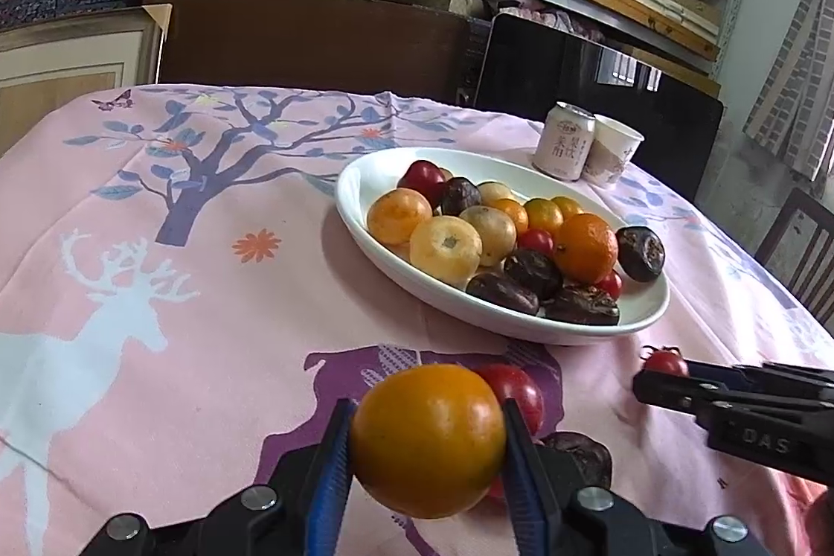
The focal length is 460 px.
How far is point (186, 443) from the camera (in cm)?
16.5
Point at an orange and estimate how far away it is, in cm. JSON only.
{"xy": [429, 441], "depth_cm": 9.7}
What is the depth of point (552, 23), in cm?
119.0
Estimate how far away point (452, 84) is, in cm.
120.5
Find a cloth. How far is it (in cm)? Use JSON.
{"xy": [59, 272], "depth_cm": 20.7}
